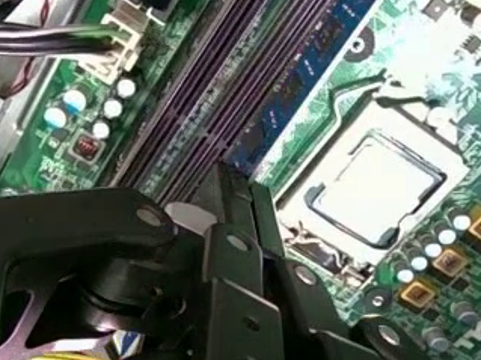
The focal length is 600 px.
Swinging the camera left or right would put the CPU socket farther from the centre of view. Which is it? Left.
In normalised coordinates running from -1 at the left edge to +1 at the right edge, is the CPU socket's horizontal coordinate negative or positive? Positive.
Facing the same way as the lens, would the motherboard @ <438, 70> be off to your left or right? Right.
